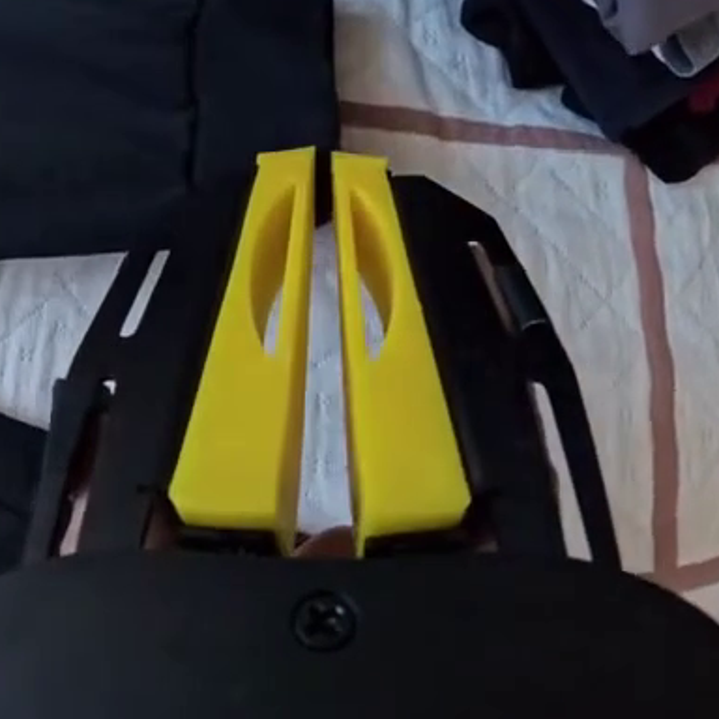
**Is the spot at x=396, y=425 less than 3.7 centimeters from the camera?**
No

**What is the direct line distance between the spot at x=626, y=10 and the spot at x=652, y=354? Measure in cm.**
Roughly 14 centimeters

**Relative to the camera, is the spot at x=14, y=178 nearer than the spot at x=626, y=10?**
No

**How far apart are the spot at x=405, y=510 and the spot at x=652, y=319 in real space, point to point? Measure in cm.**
Roughly 19 centimeters

